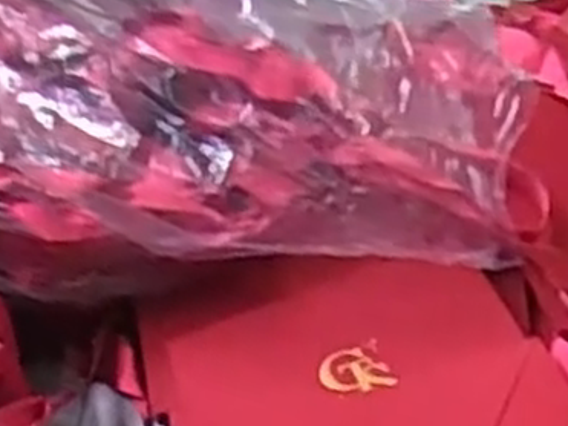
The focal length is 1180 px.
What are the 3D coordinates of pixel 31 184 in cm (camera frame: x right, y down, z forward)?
(-10.7, -1.2, 49.4)

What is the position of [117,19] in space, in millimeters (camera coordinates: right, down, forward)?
(-68, -79, 478)

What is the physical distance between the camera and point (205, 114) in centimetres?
46.4

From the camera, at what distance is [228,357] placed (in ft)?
1.666

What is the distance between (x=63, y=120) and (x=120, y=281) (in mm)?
86

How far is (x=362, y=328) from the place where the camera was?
0.505m

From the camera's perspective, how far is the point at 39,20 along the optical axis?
48.5cm

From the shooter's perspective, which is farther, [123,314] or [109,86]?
[123,314]

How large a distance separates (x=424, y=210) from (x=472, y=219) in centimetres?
2.2

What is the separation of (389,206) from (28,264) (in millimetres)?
163

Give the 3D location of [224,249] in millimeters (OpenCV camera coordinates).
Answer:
(-26, 15, 505)

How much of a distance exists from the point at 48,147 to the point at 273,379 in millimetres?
133

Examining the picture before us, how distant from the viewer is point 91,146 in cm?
46.7

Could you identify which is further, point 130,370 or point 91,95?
point 130,370

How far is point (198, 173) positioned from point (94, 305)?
0.114 m

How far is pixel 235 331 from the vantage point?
1.710 feet

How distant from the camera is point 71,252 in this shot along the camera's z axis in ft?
1.627

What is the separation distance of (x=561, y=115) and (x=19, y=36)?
24.7 cm

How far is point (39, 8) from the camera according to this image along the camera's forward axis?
48.3 cm

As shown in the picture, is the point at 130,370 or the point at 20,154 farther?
the point at 130,370

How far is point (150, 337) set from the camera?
53.1 cm
